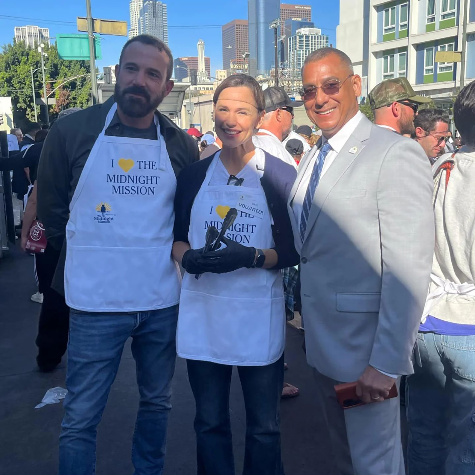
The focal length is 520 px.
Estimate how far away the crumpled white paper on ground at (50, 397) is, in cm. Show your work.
Endpoints: (34, 407), (64, 398)
Physical size ≈ 22.8 cm
Apparent size = sqrt((64 - 34)^2 + (407 - 398)^2) = 31 px
Distance = focal length * physical size / apparent size = 520 * 22.8 / 31 = 382.5 cm
